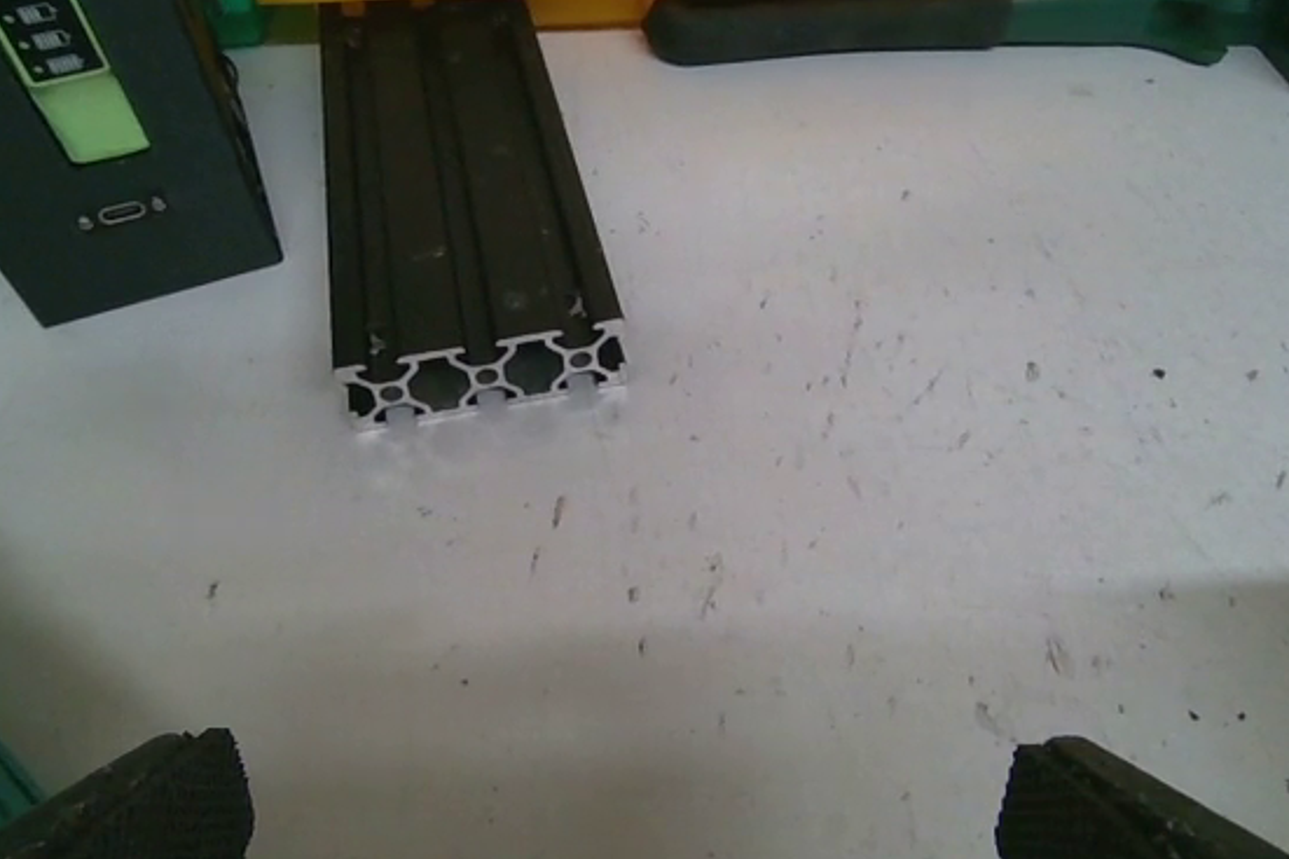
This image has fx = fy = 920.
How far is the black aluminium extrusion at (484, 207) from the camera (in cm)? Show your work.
Physical size ~ 5.9 cm
Endpoints: (328, 218), (585, 201)
Size in pixels = sqrt((585 - 328)**2 + (218 - 201)**2) = 258 px
Distance from the camera = focal length * physical size / size in pixels = 920 * 5.9 / 258 = 21.0 cm
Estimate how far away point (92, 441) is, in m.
0.198
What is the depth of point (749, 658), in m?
0.163
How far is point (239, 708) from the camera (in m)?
0.161
